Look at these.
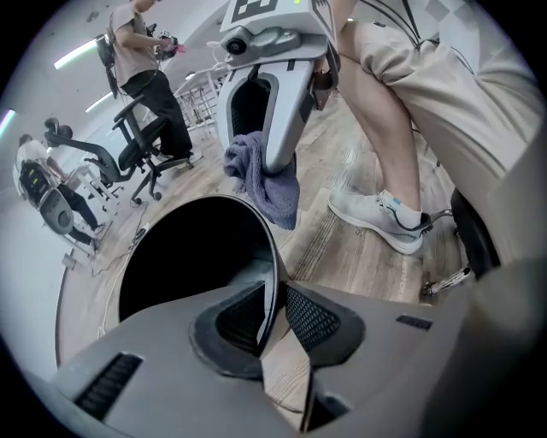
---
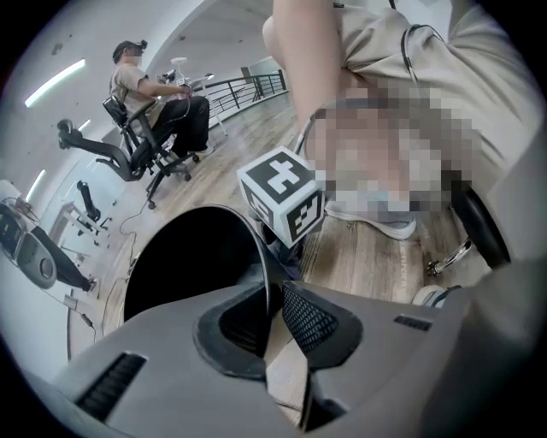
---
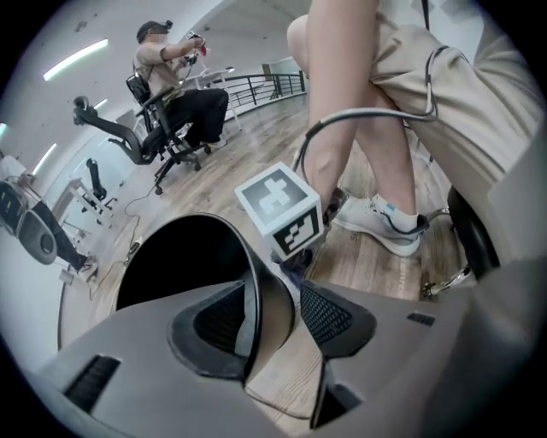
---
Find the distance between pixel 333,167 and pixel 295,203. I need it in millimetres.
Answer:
82 millimeters
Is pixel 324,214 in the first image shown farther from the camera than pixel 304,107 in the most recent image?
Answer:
no
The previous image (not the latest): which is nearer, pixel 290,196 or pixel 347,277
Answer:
pixel 290,196
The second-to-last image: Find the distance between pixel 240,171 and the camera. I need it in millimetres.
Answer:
118 millimeters
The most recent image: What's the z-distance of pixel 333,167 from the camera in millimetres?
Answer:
149 millimeters
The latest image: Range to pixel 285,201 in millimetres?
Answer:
117 millimeters
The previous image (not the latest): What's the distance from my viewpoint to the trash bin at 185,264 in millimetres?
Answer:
190 millimeters
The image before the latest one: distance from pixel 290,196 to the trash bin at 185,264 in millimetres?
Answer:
211 millimeters
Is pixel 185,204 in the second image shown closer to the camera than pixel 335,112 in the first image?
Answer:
yes
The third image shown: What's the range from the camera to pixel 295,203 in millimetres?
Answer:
115 millimeters
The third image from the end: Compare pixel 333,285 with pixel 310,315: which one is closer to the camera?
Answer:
pixel 310,315
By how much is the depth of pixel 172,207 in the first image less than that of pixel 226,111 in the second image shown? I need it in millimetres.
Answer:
1884 millimeters
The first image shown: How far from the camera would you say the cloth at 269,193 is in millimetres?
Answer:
109 millimeters
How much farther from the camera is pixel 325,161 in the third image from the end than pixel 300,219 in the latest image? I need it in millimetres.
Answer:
466 millimeters
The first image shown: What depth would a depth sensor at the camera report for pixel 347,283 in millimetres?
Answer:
271 millimeters
